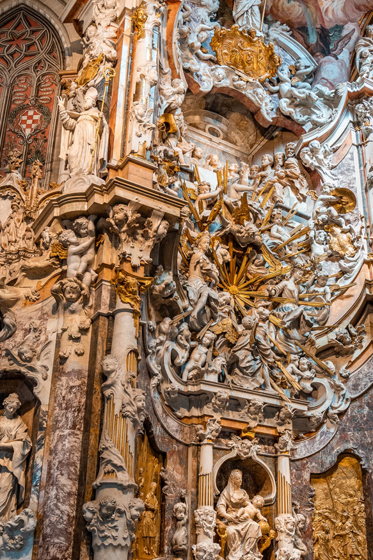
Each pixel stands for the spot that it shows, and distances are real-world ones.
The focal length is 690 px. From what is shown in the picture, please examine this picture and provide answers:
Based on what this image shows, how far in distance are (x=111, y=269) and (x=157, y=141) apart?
2.24 metres

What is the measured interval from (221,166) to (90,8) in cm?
328

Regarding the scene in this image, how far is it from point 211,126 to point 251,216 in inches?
86.5

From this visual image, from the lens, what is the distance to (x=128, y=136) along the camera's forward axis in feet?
30.2

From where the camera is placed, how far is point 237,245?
11.1 m

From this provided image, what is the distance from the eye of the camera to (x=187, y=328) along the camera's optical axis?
9.76 meters

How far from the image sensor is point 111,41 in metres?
10.0

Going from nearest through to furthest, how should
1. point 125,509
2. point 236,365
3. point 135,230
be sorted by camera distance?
point 125,509 → point 135,230 → point 236,365

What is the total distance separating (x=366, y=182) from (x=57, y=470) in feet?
26.6

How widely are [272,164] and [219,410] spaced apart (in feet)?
16.5

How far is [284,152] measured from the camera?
42.3ft

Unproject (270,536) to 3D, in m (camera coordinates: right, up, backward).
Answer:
(1.18, -3.59, -9.50)

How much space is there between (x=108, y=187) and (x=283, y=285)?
13.0ft

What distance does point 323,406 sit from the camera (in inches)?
427

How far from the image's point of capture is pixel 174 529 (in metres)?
8.76

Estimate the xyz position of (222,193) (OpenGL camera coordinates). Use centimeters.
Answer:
(58, 136, -1111)

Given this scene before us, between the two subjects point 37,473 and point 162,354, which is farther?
point 162,354

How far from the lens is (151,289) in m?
9.17

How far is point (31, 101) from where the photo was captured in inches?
452

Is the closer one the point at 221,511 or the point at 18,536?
the point at 18,536

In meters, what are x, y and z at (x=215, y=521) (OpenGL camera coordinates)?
(0.37, -3.13, -8.84)

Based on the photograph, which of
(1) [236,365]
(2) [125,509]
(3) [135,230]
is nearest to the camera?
(2) [125,509]

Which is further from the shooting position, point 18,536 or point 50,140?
point 50,140
